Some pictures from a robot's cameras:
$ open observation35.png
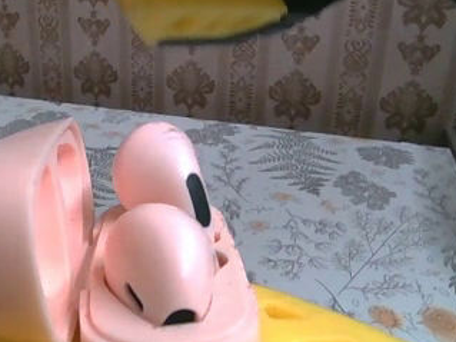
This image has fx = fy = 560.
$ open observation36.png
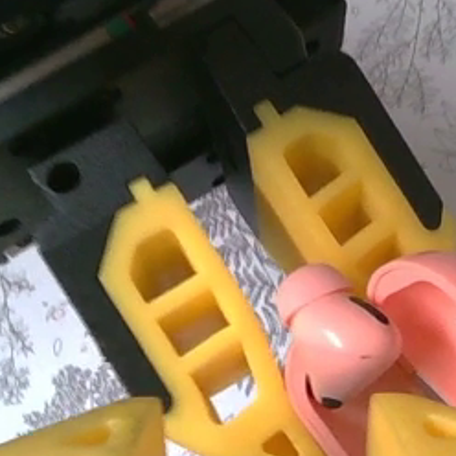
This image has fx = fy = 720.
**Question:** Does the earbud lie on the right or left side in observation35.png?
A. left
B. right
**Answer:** A

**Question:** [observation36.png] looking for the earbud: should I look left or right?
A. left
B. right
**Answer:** B

